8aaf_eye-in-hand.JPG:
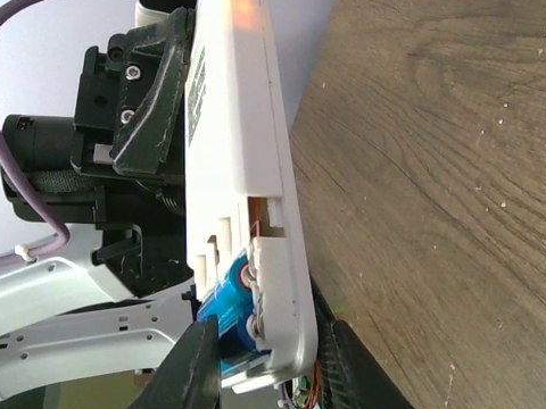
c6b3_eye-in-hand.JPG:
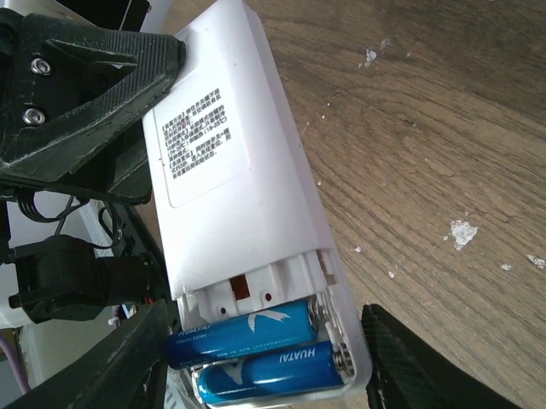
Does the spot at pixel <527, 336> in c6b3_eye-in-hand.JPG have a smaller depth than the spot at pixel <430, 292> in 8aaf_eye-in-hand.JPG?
Yes

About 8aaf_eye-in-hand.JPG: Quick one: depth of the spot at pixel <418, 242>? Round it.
~0.39 m

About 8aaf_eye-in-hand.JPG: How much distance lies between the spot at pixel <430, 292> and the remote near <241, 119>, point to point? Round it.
~0.31 m

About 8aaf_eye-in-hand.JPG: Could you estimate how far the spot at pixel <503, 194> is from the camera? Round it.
~0.31 m

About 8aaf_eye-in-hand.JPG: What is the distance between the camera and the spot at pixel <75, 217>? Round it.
~0.31 m

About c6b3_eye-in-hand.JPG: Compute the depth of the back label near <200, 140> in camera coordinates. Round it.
~0.10 m

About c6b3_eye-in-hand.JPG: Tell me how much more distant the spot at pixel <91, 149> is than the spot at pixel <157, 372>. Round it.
~0.06 m

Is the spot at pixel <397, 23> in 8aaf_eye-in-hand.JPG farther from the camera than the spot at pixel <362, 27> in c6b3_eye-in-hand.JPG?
Yes

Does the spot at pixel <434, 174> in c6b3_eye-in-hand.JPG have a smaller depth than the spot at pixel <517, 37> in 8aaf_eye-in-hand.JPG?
Yes

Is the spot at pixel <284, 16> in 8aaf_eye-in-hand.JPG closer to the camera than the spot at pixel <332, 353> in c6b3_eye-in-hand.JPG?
No

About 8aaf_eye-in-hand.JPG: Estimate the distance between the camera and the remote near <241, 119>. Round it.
~0.11 m

